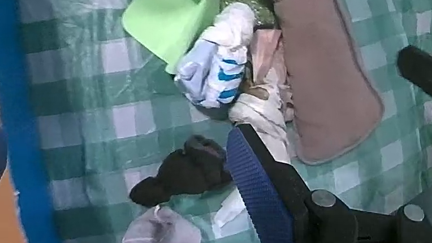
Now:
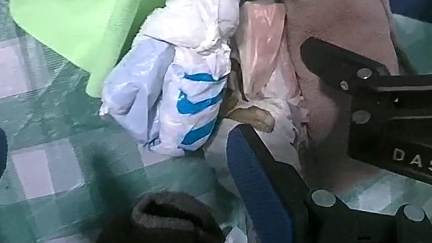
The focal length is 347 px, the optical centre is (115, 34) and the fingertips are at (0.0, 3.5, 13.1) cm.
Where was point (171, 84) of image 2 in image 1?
[215, 64]
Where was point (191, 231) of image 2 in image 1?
[219, 159]
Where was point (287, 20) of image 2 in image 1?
[282, 38]
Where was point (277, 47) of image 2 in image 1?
[272, 54]
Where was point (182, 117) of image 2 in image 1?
[220, 82]
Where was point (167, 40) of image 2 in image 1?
[214, 41]
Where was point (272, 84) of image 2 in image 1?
[269, 75]
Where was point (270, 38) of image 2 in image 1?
[269, 49]
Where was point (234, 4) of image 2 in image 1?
[251, 27]
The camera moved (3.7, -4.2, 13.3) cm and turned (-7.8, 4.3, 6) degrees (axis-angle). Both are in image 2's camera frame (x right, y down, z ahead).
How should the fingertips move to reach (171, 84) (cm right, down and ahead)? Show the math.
Same point in image 1: (215, 64)
Lens distortion: small
Corrected for the turn = (215, 64) rotated by (7.8, -4.3, -6) degrees = (187, 8)
Parallax in y = 8 - 84 = -76 px
Pixels from centre = 8 - 34 = -26 px
Depth = (focal length × move down - pixels from centre × move ahead) / parallax = (347 × (-4.2) - (-26) × 13.3) / (-76) = (-1457.4 - (-345.8)) / (-76) = -1111.6 / (-76) = 14.6 cm
Right of the camera = (x - centre x) × depth / focal length = (171 - 115) × 14.6 / 347 = 2.4 cm
Down from the camera = (y - centre y) × depth / focal length = (84 - 34) × 14.6 / 347 = 2.1 cm
From the fingertips = (right, down, depth) - fingertips = (2.4, 2.1, 14.6) - (0.0, 3.5, 13.1) = (2.4, -1.4, 1.5) cm
Would the fingertips close on that exact spot? no
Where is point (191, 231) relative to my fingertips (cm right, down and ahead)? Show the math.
Same point in image 1: (219, 159)
Lens distortion: too large to triangulate
Estimated depth ≈ 15.3 cm
Right of the camera ≈ 3.9 cm
Down from the camera ≈ 10.1 cm
From the fingertips = (right, down, depth) - fingertips = (3.9, 10.1, 15.3) - (0.0, 3.5, 13.1) = (3.9, 6.6, 2.2) cm
Would the fingertips close on that exact spot? no
